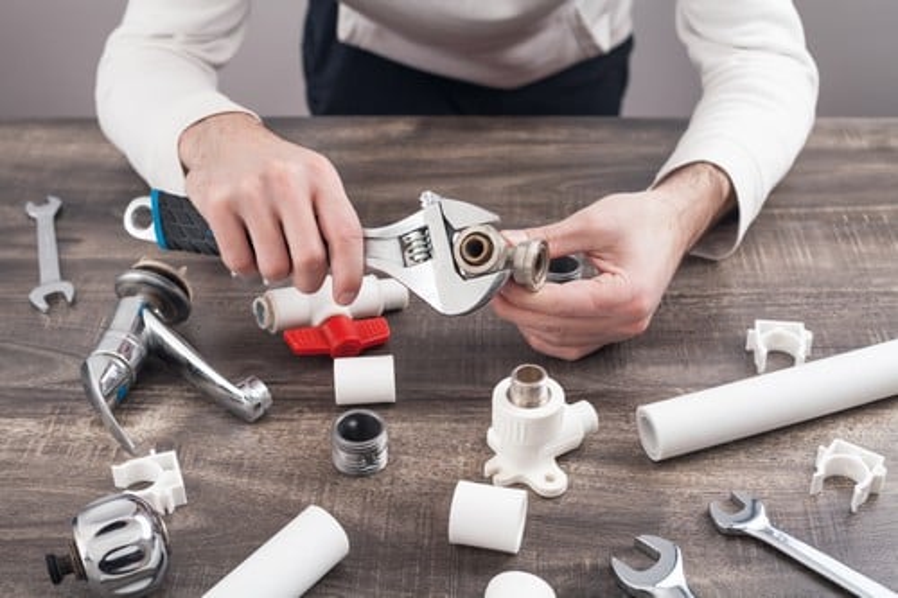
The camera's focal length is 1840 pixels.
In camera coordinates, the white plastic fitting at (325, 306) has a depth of 113.0 centimetres.
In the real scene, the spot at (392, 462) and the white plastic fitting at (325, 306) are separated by 13.3 centimetres, point to point.
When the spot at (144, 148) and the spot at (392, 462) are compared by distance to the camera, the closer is the spot at (392, 462).
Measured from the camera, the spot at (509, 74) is 143.1 centimetres away.
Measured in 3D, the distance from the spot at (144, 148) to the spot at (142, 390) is 20.8 centimetres.
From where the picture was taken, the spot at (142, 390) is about 109.4 centimetres away.
